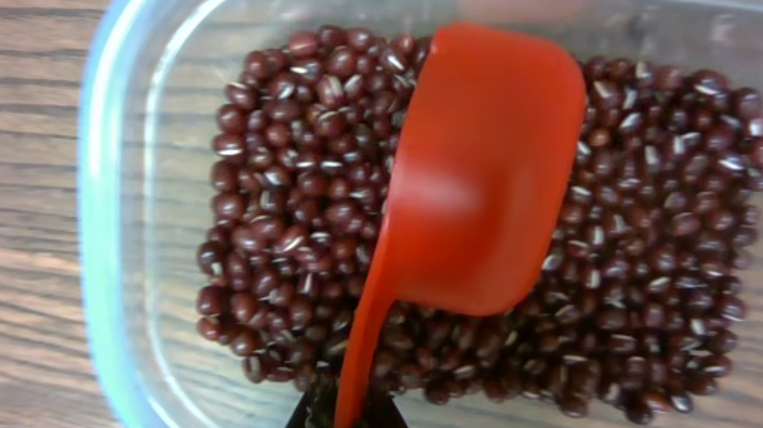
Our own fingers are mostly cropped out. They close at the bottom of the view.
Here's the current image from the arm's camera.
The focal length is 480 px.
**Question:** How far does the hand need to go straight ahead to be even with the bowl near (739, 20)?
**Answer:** 3.0 inches

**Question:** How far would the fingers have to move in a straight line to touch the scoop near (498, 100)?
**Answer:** 2.7 inches

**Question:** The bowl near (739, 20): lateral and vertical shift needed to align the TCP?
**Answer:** right 4.3 inches, up 2.7 inches

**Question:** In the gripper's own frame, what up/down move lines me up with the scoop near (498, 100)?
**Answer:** up 2.1 inches

